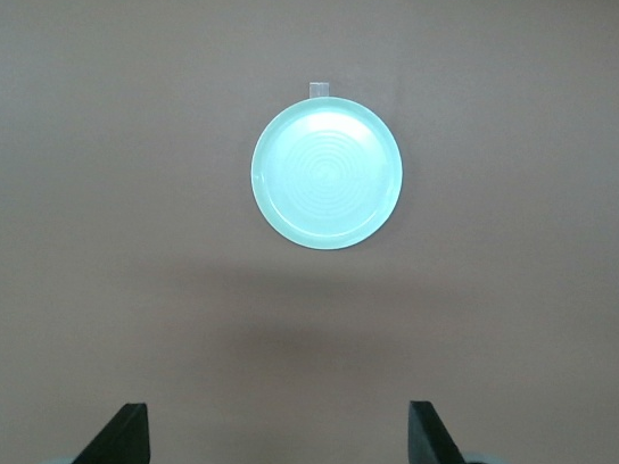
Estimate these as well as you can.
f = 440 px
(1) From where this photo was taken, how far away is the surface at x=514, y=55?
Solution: Approx. 53.0 centimetres
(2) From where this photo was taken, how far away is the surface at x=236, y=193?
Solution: Approx. 56.8 centimetres
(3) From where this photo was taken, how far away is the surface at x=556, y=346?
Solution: Approx. 57.0 centimetres
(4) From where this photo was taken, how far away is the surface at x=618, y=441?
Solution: Approx. 57.9 centimetres
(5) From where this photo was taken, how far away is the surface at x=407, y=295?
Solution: Approx. 57.2 centimetres
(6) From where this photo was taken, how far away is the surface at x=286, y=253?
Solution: Approx. 57.4 centimetres
